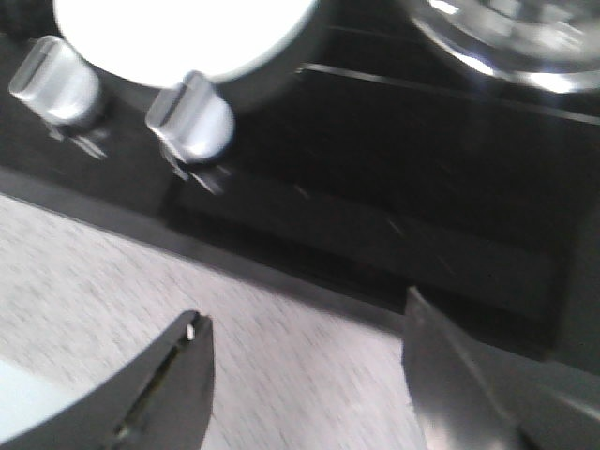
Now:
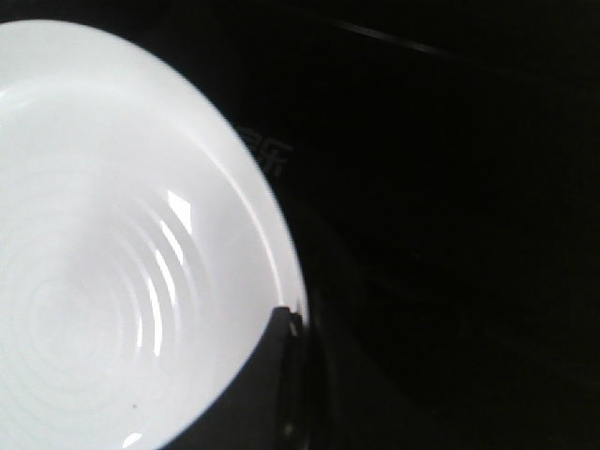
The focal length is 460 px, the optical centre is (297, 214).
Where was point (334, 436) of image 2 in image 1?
on the gripper
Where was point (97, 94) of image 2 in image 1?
out of view
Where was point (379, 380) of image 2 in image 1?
on the gripper
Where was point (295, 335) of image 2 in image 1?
on the gripper
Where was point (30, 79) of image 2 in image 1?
out of view
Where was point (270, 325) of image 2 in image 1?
on the gripper
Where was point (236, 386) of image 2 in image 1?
on the gripper
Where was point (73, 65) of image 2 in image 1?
out of view
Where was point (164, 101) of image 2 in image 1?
out of view
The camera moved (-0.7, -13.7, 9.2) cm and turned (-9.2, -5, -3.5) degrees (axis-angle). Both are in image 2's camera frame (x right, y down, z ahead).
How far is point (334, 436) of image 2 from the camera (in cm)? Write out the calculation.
Same point in image 1: it moves with the camera, so can't triangulate
Estimated depth ≈ 6.4 cm
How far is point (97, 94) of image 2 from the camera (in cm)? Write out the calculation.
Same point in image 1: out of view, so can't triangulate
Estimated depth ≈ 14.6 cm
